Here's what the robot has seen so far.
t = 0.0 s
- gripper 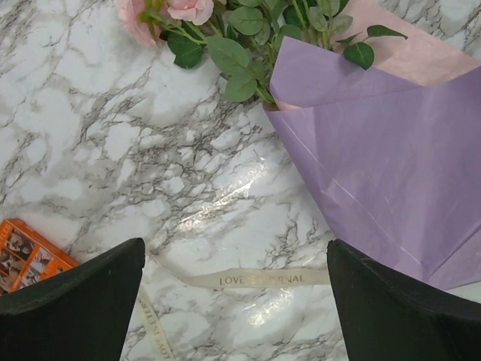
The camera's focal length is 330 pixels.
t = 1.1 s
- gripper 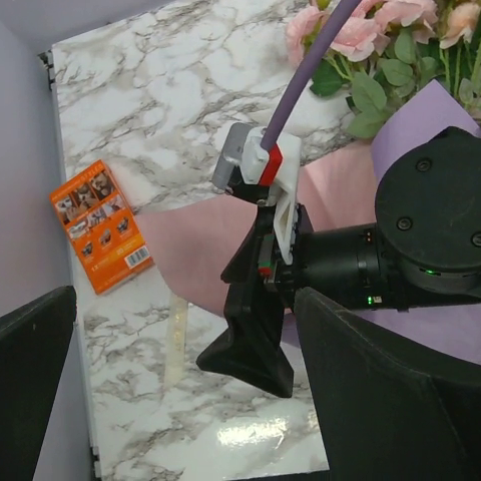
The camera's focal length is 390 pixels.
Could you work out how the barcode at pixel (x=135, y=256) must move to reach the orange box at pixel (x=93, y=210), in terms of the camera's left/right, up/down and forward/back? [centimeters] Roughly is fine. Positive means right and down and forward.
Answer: [-7, -6, 3]
